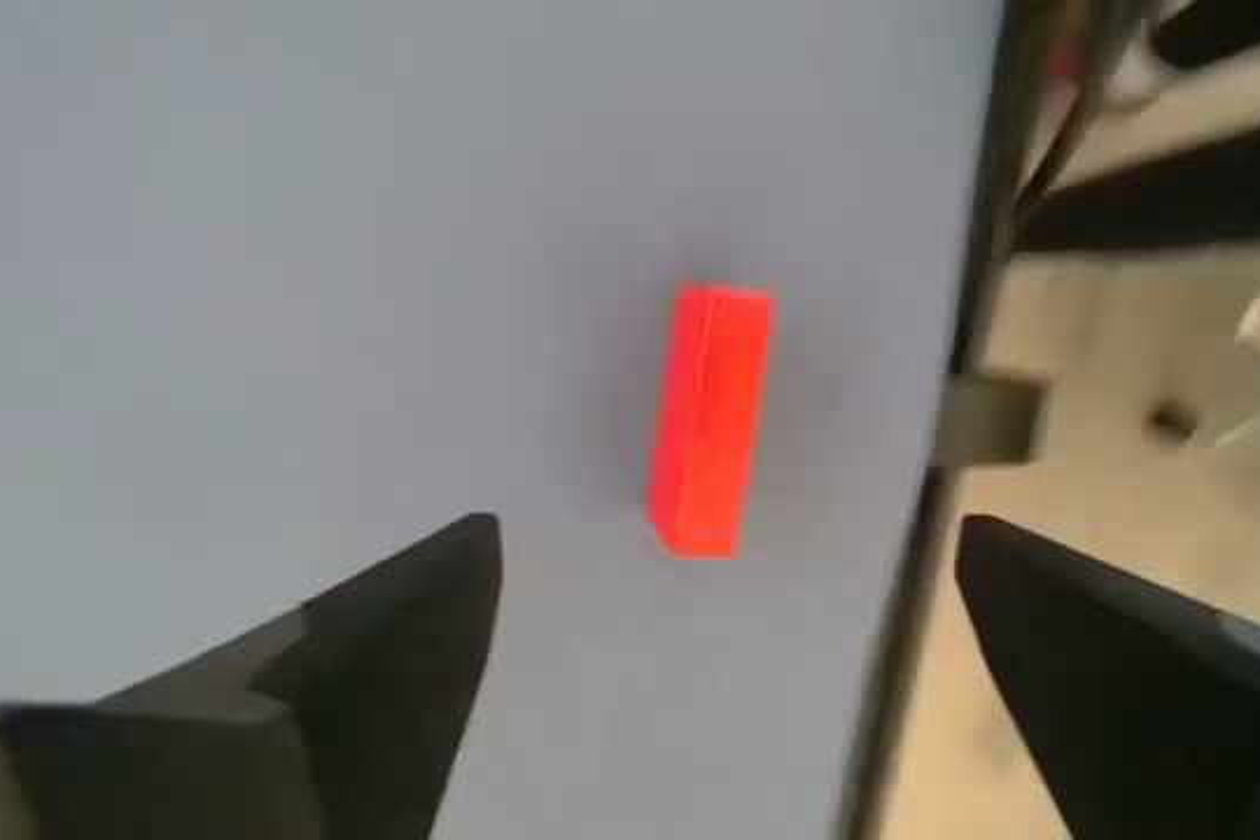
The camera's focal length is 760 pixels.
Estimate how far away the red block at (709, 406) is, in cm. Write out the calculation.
Physical span ~ 6.5 cm
Edge pixels: (688, 559), (727, 286)
Apparent span = sqrt((727 - 688)**2 + (559 - 286)**2) = 276 px
Depth = focal length * physical span / apparent span = 760 * 6.5 / 276 = 17.9 cm
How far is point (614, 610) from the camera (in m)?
0.20
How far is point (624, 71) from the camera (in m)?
0.18
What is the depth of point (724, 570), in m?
0.21
